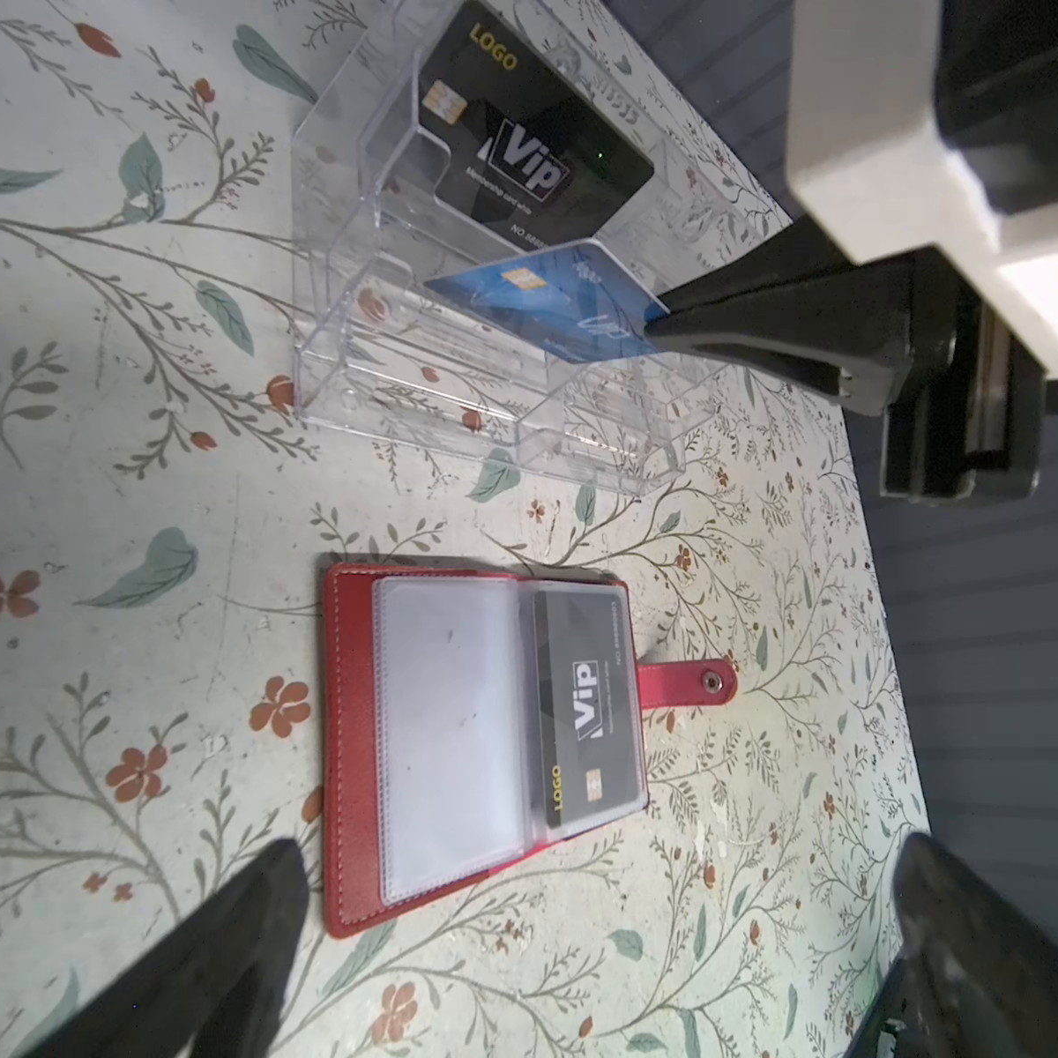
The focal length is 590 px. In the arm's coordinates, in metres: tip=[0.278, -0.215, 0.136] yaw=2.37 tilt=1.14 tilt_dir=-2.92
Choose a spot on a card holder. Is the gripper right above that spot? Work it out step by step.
Card holder: at (488, 685)
Spot straight below the gripper: (269, 834)
Offset right in the image ~ 0.061 m
Offset up in the image ~ 0.044 m
Image right, in the arm's axes = (cos(yaw), sin(yaw)) = (cos(2.37), sin(2.37)) = (-0.717, 0.697)
Image up, in the arm's axes = (-sin(yaw), cos(yaw)) = (-0.697, -0.717)
Move = offset right * image right + offset up * image up = 0.061 * (-0.717, 0.697) + 0.044 * (-0.697, -0.717) = (-0.074, 0.011) m
New position = tip + move = (0.278, -0.215) + (-0.074, 0.011) = (0.204, -0.204) m
Length of the move = sqrt((-0.074)**2 + 0.011**2) = 0.075 m
Lined up (within 0.02 m)? 0.075 >= 0.02, so no
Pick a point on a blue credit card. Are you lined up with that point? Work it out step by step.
Blue credit card: at (564, 295)
Spot straight below the gripper: (269, 834)
Offset right in the image ~ 0.017 m
Offset up in the image ~ 0.138 m
Image right, in the arm's axes = (cos(yaw), sin(yaw)) = (cos(2.37), sin(2.37)) = (-0.717, 0.697)
Image up, in the arm's axes = (-sin(yaw), cos(yaw)) = (-0.697, -0.717)
Move = offset right * image right + offset up * image up = 0.017 * (-0.717, 0.697) + 0.138 * (-0.697, -0.717) = (-0.108, -0.087) m
New position = tip + move = (0.278, -0.215) + (-0.108, -0.087) = (0.170, -0.302) m
Length of the move = sqrt((-0.108)**2 + (-0.087)**2) = 0.139 m
Lined up (within 0.02 m)? 0.139 >= 0.02, so no
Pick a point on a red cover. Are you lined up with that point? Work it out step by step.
Red cover: at (688, 681)
Spot straight below the gripper: (269, 834)
Offset right in the image ~ 0.180 m
Offset up in the image ~ 0.058 m
Image right, in the arm's axes = (cos(yaw), sin(yaw)) = (cos(2.37), sin(2.37)) = (-0.717, 0.697)
Image up, in the arm's axes = (-sin(yaw), cos(yaw)) = (-0.697, -0.717)
Move = offset right * image right + offset up * image up = 0.180 * (-0.717, 0.697) + 0.058 * (-0.697, -0.717) = (-0.169, 0.084) m
New position = tip + move = (0.278, -0.215) + (-0.169, 0.084) = (0.109, -0.131) m
Length of the move = sqrt((-0.169)**2 + 0.084**2) = 0.189 m
Lined up (within 0.02 m)? 0.189 >= 0.02, so no
